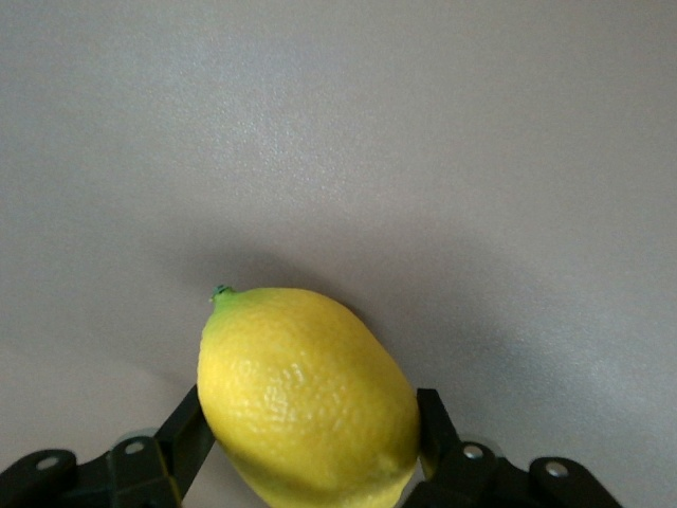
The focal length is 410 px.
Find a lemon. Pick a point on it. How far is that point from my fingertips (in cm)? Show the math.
Where the fingertips would meet: pixel (316, 413), depth: about 16.4 cm
Lemon: pixel (311, 410), depth: about 11.4 cm
Forward = object depth - fingertip depth = 11.4 - 16.4 = -5.0 cm
Right of the fingertips: about 0.2 cm
Down from the fingertips: about -2.0 cm
Straight-line distance = sqrt(forward^2 + right^2 + down^2) = sqrt((-5.0)^2 + 0.2^2 + (-2.0)^2) = 5.4 cm
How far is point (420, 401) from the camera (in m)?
0.142
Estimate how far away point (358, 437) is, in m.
0.114
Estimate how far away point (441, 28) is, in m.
0.162
